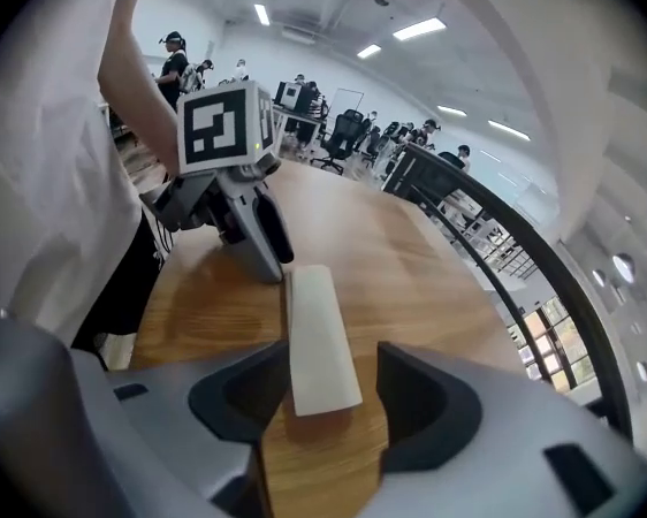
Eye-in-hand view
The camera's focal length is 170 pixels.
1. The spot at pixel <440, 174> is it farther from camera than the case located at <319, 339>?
Yes.
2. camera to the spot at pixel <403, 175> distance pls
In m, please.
Roughly 1.096 m.
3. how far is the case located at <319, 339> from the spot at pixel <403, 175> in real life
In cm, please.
Roughly 128.4 cm.
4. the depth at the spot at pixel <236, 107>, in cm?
Roughly 9.3 cm.
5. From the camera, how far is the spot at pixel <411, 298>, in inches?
Roughly 11.5 in.
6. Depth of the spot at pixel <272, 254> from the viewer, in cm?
Roughly 17.9 cm.
